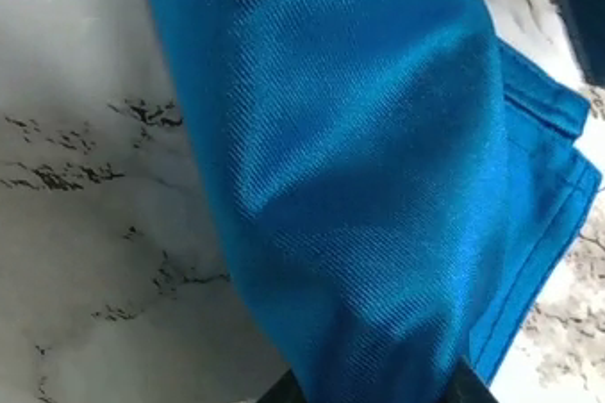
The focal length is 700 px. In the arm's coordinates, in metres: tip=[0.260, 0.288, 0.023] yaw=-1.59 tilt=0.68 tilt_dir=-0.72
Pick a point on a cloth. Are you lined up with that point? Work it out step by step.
Cloth: at (398, 182)
Where the gripper would land if lowered straight down: (361, 352)
Error right in the picture ≈ -0.006 m, ignoring height (the point only appears right of the landing spot because of the viewpoint)
Error up in the picture ≈ 0.046 m
Picture right, in the arm's axes = (cos(yaw), sin(yaw)) = (cos(-1.59), sin(-1.59)) = (-0.019, -1.000)
Picture up, in the arm's axes = (-sin(yaw), cos(yaw)) = (1.000, -0.019)
Move = error right × picture right + error up × picture up = -0.006 × (-0.019, -1.000) + 0.046 × (1.000, -0.019) = (0.046, 0.005) m
Target = tip + move = (0.260, 0.288) + (0.046, 0.005) = (0.306, 0.293) m
Length of the move = √(0.046² + 0.005²) = 0.046 m
Lined up (within 0.02 m)? 0.046 ≥ 0.02, so no
